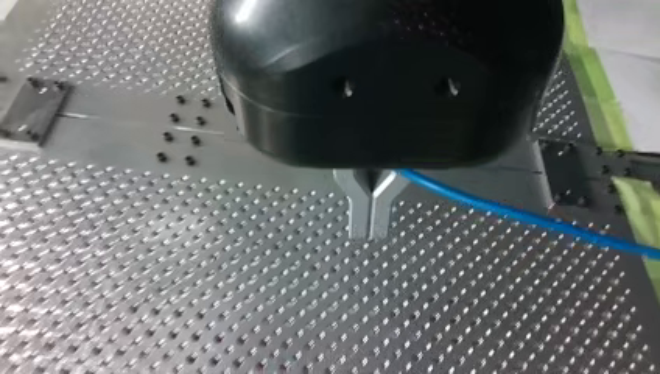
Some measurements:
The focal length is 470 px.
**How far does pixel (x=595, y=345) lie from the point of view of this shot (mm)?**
about 463 mm

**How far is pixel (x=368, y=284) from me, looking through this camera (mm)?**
about 470 mm

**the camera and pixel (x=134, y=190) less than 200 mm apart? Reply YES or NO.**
NO

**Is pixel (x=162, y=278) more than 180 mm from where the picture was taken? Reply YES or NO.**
YES

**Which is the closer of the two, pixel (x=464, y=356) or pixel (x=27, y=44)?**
pixel (x=464, y=356)

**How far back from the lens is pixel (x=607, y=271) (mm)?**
about 510 mm

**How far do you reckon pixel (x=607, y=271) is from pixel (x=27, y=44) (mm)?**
about 741 mm

